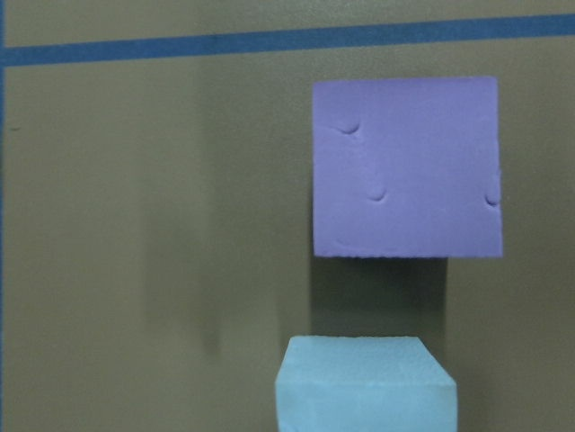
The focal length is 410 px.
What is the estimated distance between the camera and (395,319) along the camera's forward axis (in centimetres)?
19.5

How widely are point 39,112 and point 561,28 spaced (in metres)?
0.261

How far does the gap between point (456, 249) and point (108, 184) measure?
16.7 centimetres

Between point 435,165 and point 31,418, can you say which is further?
point 31,418

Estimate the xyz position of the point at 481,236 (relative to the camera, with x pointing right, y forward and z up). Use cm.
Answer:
(6.3, 13.5, -0.7)

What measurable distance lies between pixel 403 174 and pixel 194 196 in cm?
10.9

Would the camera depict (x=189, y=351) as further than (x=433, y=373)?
Yes

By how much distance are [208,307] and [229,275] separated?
19 millimetres

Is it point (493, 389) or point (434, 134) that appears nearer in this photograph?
point (434, 134)

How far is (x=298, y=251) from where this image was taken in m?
0.200

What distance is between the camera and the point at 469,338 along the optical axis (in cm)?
19.2

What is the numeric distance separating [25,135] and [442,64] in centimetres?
21.3

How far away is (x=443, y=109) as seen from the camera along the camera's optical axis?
0.451ft

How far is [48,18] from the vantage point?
216mm

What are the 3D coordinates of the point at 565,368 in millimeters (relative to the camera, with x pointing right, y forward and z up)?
(127, 188, -70)

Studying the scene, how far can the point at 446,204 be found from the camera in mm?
136

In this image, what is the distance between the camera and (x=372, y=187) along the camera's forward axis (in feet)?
0.455

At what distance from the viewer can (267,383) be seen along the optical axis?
199 millimetres

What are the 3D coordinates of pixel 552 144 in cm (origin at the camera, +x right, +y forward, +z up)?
(12.3, 19.2, 3.2)

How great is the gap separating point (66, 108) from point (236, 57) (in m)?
0.093

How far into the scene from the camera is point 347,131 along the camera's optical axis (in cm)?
14.0
